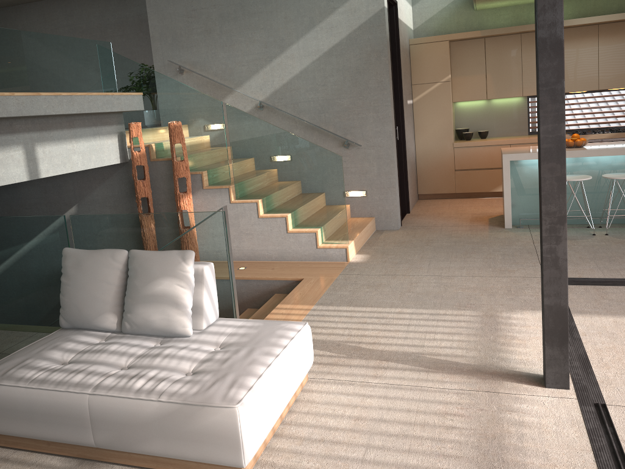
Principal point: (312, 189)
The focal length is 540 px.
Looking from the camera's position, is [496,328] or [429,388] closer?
[429,388]

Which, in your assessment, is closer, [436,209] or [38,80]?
[38,80]

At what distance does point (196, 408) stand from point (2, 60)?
3.72 metres

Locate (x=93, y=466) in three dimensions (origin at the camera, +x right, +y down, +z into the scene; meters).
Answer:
(-1.07, 1.35, 2.63)

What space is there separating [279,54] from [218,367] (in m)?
5.08

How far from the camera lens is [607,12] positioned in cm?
812

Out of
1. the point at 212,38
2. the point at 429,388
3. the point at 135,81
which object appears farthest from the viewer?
the point at 212,38

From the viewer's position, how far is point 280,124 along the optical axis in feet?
23.5

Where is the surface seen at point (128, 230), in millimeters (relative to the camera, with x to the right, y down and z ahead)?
(-1367, 307, 4008)

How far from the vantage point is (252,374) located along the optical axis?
2572 millimetres

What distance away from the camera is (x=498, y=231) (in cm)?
639

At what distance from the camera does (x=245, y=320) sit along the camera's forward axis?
3.34 meters

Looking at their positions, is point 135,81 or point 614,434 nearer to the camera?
point 614,434

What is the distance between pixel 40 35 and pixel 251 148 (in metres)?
2.29

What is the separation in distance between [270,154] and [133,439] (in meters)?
3.71

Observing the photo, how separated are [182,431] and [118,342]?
892 mm

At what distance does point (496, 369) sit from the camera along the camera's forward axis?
10.6ft

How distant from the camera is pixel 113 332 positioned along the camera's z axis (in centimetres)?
330

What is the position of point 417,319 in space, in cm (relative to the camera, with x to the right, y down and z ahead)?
(79, 98, 405)

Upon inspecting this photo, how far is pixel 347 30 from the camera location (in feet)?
22.0

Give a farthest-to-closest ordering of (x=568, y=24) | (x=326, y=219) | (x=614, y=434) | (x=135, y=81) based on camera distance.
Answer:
(x=568, y=24) → (x=135, y=81) → (x=326, y=219) → (x=614, y=434)

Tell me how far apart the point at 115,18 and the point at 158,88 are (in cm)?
552

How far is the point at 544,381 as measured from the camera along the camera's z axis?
3.01 metres
